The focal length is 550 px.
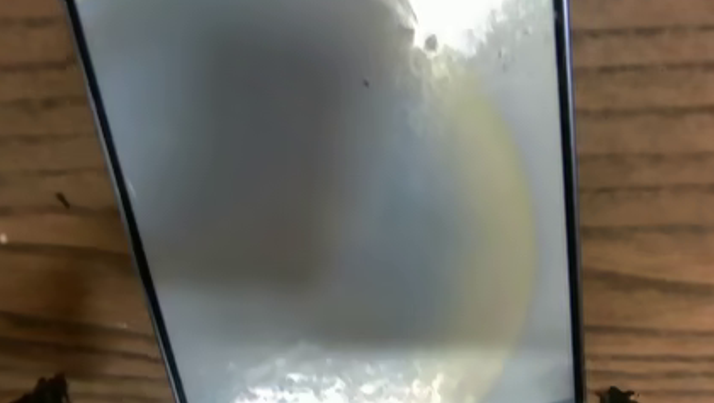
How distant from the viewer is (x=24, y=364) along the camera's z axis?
4.03 inches

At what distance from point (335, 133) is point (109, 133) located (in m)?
0.039

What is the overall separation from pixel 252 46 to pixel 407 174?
0.111 ft

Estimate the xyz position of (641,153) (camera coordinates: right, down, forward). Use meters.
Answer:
(0.053, -0.009, 0.104)

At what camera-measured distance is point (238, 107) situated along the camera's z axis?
0.094 m

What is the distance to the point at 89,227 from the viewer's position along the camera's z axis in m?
0.098

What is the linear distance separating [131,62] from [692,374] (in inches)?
4.94

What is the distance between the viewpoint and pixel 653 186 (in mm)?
105

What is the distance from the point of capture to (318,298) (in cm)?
10.2

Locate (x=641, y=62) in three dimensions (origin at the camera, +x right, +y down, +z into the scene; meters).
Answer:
(0.050, -0.025, 0.100)

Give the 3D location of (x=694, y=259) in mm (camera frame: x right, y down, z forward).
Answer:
(66, 11, 110)

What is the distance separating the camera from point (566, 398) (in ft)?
0.355

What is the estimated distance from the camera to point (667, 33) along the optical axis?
3.92 inches

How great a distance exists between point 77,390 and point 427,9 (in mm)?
96

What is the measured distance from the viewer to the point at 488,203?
10.0 centimetres

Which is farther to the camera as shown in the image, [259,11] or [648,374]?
[648,374]

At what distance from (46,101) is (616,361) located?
0.390 ft

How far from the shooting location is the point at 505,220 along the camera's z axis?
10.1 cm

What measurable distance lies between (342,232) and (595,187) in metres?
0.048

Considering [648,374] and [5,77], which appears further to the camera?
[648,374]
